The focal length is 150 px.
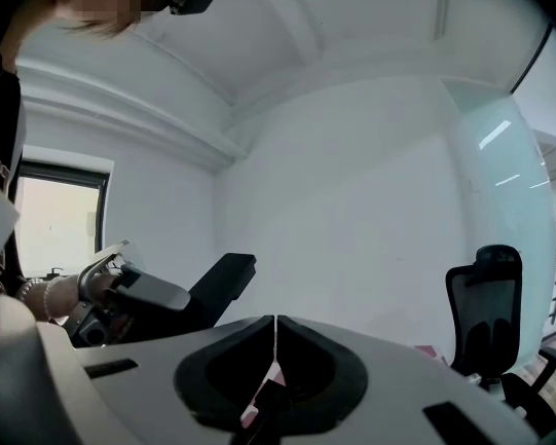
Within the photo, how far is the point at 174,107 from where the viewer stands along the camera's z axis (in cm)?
133.5

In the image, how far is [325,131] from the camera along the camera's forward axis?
1186 millimetres

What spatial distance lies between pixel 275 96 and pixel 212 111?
0.899 meters

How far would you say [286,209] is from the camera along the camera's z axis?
1.291 metres

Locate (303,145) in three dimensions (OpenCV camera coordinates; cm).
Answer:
(22.0, -66.5, 127.1)

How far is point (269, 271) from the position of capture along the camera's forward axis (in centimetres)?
130.7

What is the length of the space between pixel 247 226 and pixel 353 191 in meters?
0.976

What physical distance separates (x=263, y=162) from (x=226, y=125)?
1118 mm

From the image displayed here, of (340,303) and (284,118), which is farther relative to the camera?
(284,118)

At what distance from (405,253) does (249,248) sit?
49.59 inches

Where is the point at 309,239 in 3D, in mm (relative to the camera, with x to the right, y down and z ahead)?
(243, 131, 1160)

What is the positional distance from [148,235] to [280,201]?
121.0 cm

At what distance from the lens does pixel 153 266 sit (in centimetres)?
112.4

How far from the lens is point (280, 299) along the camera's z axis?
4.029 ft

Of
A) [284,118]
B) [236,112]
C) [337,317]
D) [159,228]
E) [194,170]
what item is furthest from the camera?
[236,112]

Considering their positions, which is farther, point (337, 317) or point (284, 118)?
point (284, 118)

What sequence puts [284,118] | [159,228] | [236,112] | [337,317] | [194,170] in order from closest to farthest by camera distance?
[337,317] < [159,228] < [284,118] < [194,170] < [236,112]

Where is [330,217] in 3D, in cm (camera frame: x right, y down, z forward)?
(38.1, -4.1, 110.2)

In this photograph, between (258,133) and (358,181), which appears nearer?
(358,181)

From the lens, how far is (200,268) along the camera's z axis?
60.79 inches

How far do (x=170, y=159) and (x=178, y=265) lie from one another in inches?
42.77

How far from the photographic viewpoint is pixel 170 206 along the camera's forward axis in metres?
1.342

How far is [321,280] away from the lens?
1080mm
